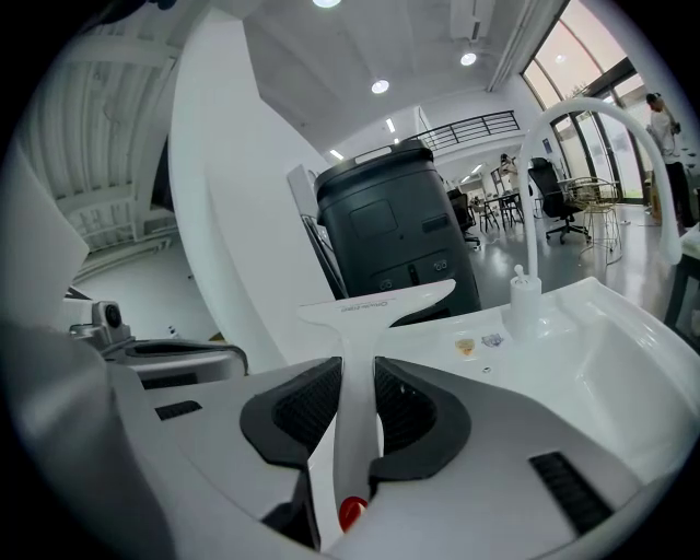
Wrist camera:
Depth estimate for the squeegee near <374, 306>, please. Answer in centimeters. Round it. 13 centimeters
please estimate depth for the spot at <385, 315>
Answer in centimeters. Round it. 12 centimeters
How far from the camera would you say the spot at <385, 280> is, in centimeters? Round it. 63 centimeters
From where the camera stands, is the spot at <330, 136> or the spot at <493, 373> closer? the spot at <493, 373>
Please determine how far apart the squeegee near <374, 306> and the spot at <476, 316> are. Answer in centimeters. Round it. 32 centimeters
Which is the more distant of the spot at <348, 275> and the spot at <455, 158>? the spot at <455, 158>
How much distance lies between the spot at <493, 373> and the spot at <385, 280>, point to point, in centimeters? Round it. 46 centimeters
